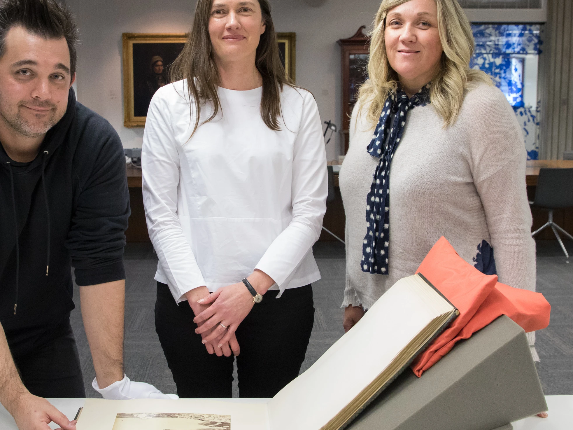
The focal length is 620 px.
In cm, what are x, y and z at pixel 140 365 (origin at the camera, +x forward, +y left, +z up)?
(301, 72, -74)

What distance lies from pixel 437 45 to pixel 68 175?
900 mm

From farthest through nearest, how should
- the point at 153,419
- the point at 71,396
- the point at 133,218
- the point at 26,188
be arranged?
the point at 133,218
the point at 71,396
the point at 26,188
the point at 153,419

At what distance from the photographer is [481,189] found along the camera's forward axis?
1406mm

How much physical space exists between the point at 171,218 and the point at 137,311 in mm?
2484

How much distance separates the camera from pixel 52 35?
123 centimetres

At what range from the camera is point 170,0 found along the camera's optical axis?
894cm

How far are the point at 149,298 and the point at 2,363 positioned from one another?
307 cm

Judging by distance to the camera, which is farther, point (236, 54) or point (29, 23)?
point (236, 54)

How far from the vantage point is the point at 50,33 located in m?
1.22

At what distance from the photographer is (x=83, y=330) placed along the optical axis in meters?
3.63

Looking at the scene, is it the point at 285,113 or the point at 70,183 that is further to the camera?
the point at 285,113

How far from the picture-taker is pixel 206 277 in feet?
5.05

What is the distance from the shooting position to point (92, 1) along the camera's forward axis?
8.84 meters

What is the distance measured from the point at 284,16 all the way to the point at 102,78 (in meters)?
2.85

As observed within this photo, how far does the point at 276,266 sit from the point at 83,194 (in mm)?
484

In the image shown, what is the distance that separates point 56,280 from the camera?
1.48 meters

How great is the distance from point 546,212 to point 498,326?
18.7ft

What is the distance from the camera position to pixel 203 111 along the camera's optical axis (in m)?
1.57

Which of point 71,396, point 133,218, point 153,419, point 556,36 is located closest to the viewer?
point 153,419

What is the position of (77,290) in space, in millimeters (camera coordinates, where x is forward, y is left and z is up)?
(4411, 1525, -556)

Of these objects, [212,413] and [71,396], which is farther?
[71,396]

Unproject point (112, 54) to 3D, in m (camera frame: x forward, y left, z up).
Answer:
(8.98, 2.58, 2.37)
